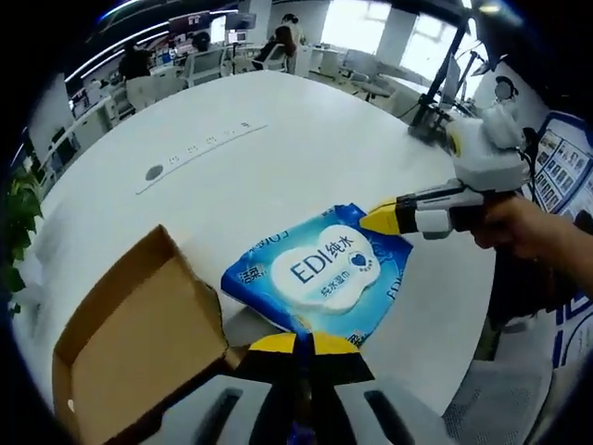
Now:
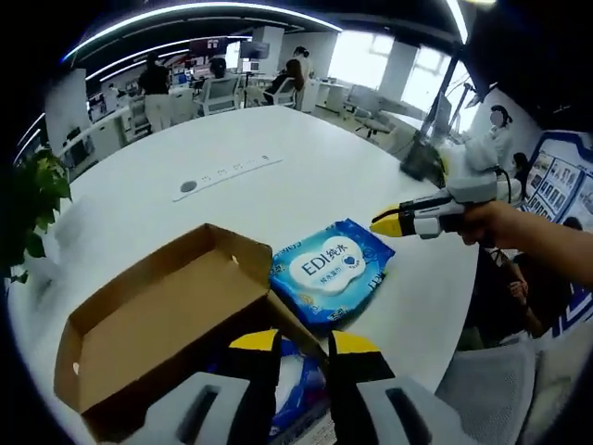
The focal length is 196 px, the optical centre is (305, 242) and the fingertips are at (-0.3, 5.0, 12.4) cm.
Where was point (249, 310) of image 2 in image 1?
[208, 371]
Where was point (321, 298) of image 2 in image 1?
[322, 318]
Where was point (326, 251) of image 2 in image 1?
[326, 246]
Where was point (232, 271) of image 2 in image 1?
[188, 299]
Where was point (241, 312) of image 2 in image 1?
[202, 373]
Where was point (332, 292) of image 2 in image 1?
[338, 309]
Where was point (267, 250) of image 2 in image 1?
[210, 293]
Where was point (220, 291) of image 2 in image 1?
[183, 330]
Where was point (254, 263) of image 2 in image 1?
[207, 303]
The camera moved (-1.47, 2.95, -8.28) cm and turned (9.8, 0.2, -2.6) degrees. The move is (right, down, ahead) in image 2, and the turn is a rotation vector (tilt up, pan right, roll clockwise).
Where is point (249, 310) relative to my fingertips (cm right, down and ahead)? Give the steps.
In image 1: (208, 371)
Lens distortion: too large to triangulate
Estimated depth ≈ 15.6 cm
Right of the camera ≈ -4.8 cm
Down from the camera ≈ 5.8 cm
From the fingertips = (right, down, depth) − fingertips = (-4.8, 5.8, 15.6) − (-0.3, 5.0, 12.4) = (-4.5, 0.8, 3.2) cm
Would the fingertips close on that exact spot? no
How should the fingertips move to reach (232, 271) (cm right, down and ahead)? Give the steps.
In image 1: (188, 299)
Lens distortion: too large to triangulate
Estimated depth ≈ 20.3 cm
Right of the camera ≈ -8.1 cm
Down from the camera ≈ 3.2 cm
From the fingertips = (right, down, depth) − fingertips = (-8.1, 3.2, 20.3) − (-0.3, 5.0, 12.4) = (-7.8, -1.8, 7.9) cm
Would the fingertips close on that exact spot? no
